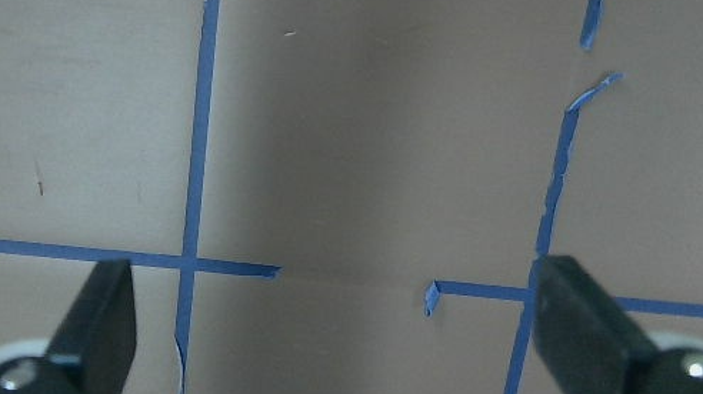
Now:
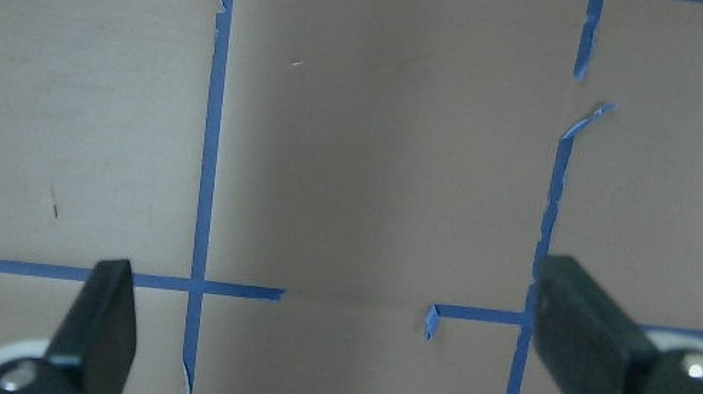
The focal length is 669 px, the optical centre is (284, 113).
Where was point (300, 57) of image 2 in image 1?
[293, 27]
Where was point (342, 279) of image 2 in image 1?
[338, 256]
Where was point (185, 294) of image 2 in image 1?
[176, 272]
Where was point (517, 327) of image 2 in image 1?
[520, 304]
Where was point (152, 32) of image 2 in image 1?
[138, 1]
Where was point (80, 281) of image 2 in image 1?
[70, 263]
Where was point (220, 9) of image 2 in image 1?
out of view
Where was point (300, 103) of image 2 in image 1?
[294, 75]
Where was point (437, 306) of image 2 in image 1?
[438, 282]
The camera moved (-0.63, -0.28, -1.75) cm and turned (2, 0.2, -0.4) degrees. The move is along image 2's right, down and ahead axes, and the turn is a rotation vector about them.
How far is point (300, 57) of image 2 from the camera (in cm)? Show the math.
Same point in image 1: (293, 27)
Lens distortion: small
With the camera's turn undone = (293, 27) rotated by (-2, -0.2, 0.4) degrees = (291, 51)
Disparity in x = 291 − 300 = -9 px, too small to triangulate
Estimated depth ≈ 44.1 cm
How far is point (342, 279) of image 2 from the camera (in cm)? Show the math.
Same point in image 1: (338, 256)
Lens distortion: small
With the camera's turn undone = (338, 256) rotated by (-2, -0.2, 0.4) degrees = (335, 281)
Disparity in x = 335 − 342 = -7 px, too small to triangulate
Estimated depth ≈ 47.3 cm
